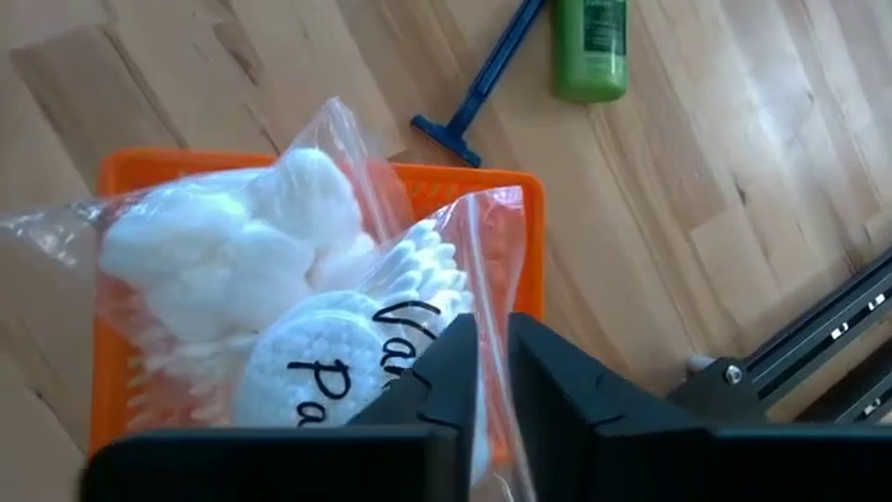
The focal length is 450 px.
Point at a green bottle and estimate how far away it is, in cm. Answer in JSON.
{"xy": [600, 70], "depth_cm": 22.3}
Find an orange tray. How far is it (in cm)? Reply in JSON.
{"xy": [137, 168], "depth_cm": 13.6}
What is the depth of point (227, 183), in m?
0.129
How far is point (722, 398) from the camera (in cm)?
24.1
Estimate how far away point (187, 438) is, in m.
0.034
